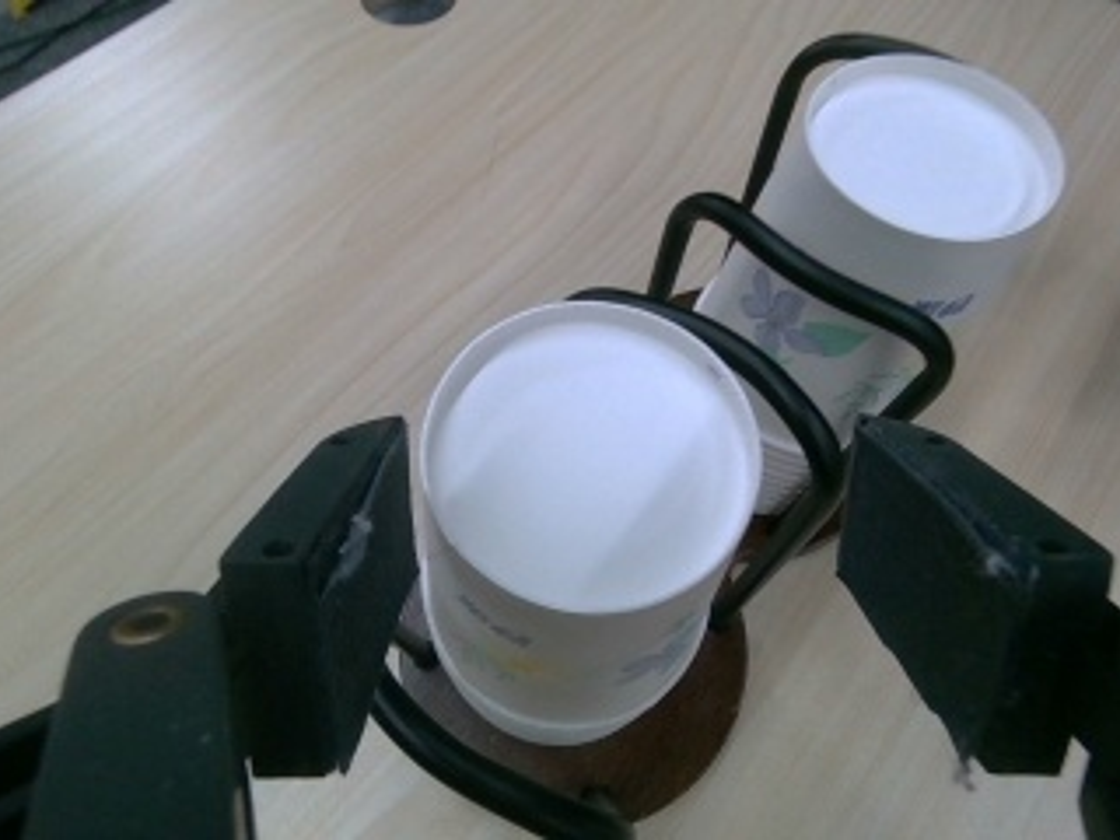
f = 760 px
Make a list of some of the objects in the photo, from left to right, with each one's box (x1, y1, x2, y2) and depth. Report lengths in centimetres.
black metal cup holder: [374, 35, 956, 836], 11.2 cm
white paper cup: [420, 301, 760, 746], 12.3 cm
white paper cup: [696, 56, 1064, 514], 15.4 cm

